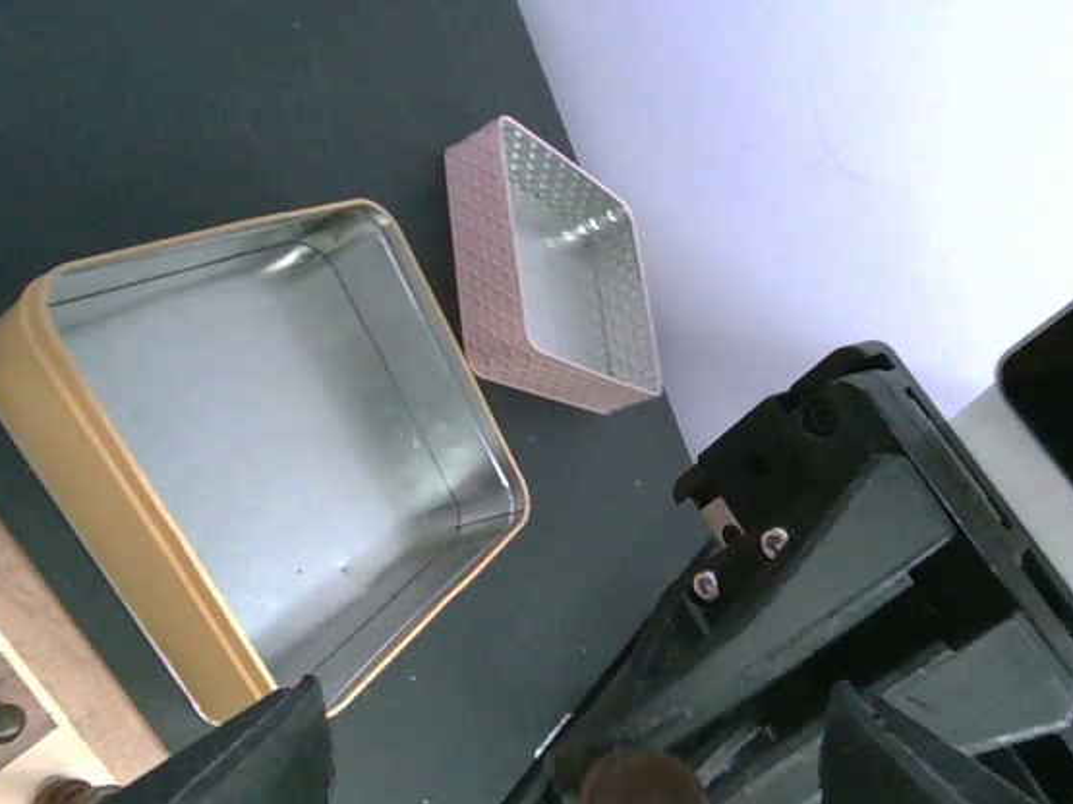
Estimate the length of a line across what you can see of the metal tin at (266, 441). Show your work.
Real span ~ 19.4 cm
Endpoints: (96, 557), (443, 322)
Span in pixels = sqrt((443 - 96)**2 + (557 - 322)**2) = 419 px
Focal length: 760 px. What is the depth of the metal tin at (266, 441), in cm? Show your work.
Depth = focal length * real span / span in pixels = 760 * 19.4 / 419 = 35.2 cm
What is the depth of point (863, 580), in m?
0.124
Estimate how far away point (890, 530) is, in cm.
12.9
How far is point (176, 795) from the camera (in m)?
0.064
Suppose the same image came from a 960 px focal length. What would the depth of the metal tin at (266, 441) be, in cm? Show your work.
Depth = focal length * real span / span in pixels = 960 * 19.4 / 419 = 44.4 cm
